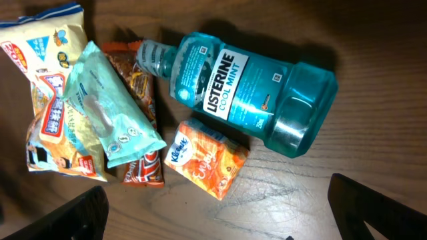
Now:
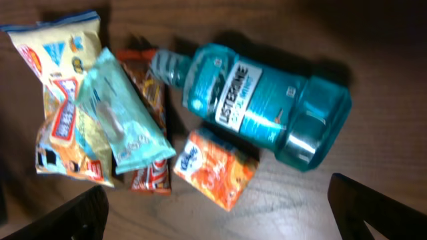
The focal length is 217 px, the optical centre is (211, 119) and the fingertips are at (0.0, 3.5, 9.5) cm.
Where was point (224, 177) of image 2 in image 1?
[215, 167]
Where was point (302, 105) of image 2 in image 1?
[288, 90]
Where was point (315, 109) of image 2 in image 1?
[301, 93]
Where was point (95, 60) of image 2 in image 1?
[81, 53]
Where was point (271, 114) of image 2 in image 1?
[258, 101]
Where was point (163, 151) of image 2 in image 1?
[153, 143]
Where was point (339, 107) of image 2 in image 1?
[325, 90]
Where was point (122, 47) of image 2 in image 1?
[108, 40]
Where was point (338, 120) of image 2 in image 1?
[325, 104]
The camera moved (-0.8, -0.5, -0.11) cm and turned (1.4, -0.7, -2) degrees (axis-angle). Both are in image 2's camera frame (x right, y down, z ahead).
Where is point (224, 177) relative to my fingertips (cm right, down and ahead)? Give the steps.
Match in image 1: (215, 167)
Lens distortion: small
With the camera's turn undone = (215, 167) rotated by (-1.4, 0.7, 2) degrees = (216, 173)
Parallax in x = 216 − 224 = -8 px, too small to triangulate
Depth by eye ≈ 20.9 cm
Right of the camera = (x − centre x) × depth ÷ focal length = (224 − 211) × 20.9 ÷ 217 = 1.3 cm
Down from the camera = (y − centre y) × depth ÷ focal length = (177 − 119) × 20.9 ÷ 217 = 5.6 cm
Offset = (right, down, depth) − fingertips = (1.3, 5.6, 20.9) − (0.0, 3.5, 9.5) = (1.3, 2.1, 11.4) cm
Between the fingers? no
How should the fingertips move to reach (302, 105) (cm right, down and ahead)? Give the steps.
Match in image 1: (288, 90)
Lens distortion: small
With the camera's turn undone = (288, 90) rotated by (-1.4, 0.7, 2) degrees = (292, 98)
Parallax in x = 292 − 302 = -10 px
Pixels from centre = 292 − 211 = 81 px
Depth = (focal length × move right − pixels from centre × move ahead) ÷ parallax = (217 × (-0.8) − 81 × (-0.11)) ÷ (-10) = (-173.6 − (-8.91)) ÷ (-10) = -164.69 ÷ (-10) = 16.5 cm
Right of the camera = (x − centre x) × depth ÷ focal length = (302 − 211) × 16.5 ÷ 217 = 6.9 cm
Down from the camera = (y − centre y) × depth ÷ focal length = (105 − 119) × 16.5 ÷ 217 = -1.1 cm
Offset = (right, down, depth) − fingertips = (6.9, -1.1, 16.5) − (0.0, 3.5, 9.5) = (6.9, -4.6, 7.0) cm
Between the fingers? no
